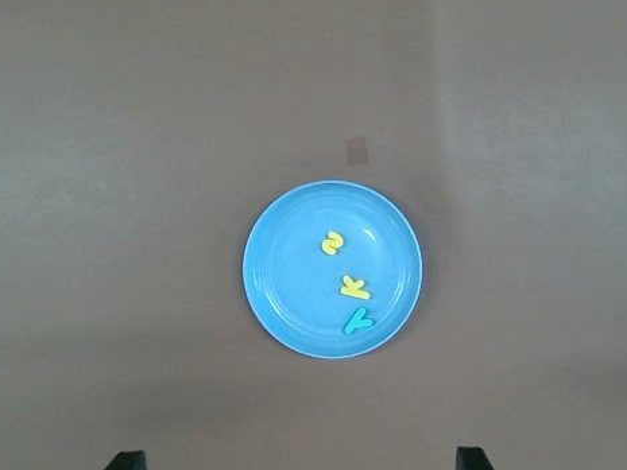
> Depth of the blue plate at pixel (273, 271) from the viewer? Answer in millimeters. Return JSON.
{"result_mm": 594}
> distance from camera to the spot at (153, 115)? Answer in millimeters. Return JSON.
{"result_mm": 613}
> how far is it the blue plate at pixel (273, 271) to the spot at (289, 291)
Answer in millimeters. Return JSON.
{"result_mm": 30}
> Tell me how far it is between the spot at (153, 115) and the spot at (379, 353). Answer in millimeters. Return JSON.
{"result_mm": 378}
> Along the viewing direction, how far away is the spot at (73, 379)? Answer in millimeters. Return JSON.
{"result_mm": 625}
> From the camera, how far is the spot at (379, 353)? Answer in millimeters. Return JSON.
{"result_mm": 595}
